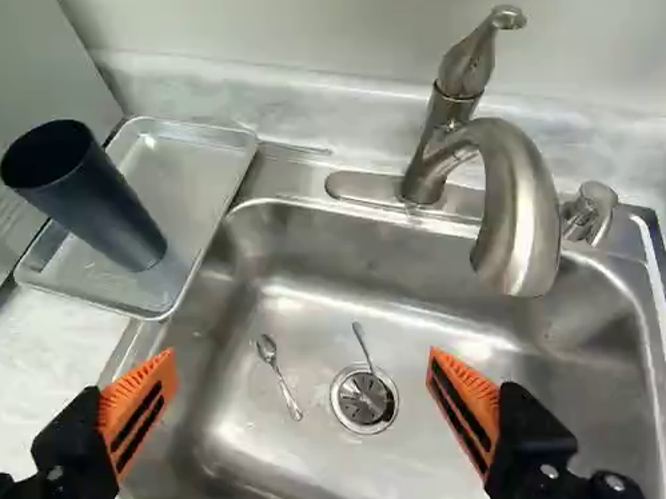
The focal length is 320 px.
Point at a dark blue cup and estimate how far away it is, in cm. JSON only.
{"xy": [94, 206], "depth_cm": 30.8}
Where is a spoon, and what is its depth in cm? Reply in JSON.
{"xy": [280, 375], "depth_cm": 56.3}
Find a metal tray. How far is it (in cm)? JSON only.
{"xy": [195, 166], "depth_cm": 50.2}
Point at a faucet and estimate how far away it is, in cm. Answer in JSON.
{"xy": [514, 218], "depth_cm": 19.3}
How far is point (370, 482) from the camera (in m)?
0.484
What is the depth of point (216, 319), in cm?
52.3
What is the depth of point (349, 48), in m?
0.402
